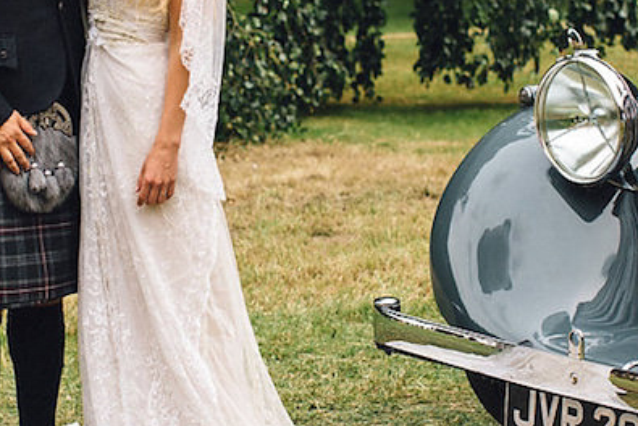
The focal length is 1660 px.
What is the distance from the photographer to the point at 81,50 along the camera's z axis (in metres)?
4.08

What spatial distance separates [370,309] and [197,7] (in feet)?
7.80

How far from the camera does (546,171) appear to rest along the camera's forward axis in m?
4.40

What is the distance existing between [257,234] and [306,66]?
3470 millimetres

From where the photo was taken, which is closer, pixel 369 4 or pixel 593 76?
pixel 593 76

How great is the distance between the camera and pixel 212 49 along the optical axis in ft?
13.1

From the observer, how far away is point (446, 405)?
504 cm

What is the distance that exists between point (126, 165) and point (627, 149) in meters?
1.27

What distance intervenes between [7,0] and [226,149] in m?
5.62

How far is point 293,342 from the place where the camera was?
18.7 feet

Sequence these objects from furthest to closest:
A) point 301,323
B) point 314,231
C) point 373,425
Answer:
point 314,231 > point 301,323 > point 373,425

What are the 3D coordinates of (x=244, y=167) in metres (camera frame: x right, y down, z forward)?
(-0.40, -0.25, 9.06)

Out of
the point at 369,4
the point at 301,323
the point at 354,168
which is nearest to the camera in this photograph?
the point at 301,323

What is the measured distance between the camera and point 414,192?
829 cm

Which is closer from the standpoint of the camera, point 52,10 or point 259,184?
point 52,10

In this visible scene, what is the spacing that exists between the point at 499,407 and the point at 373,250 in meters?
2.60

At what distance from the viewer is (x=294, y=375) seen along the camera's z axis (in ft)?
17.5

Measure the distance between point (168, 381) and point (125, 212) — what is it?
1.37 ft

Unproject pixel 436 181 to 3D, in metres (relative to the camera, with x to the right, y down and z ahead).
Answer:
(0.61, -0.16, 8.56)

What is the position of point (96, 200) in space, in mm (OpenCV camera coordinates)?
(-530, -29, 3957)

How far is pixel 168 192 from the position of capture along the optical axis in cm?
393

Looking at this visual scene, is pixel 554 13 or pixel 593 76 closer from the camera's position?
pixel 593 76

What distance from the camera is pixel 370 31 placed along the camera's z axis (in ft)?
37.4
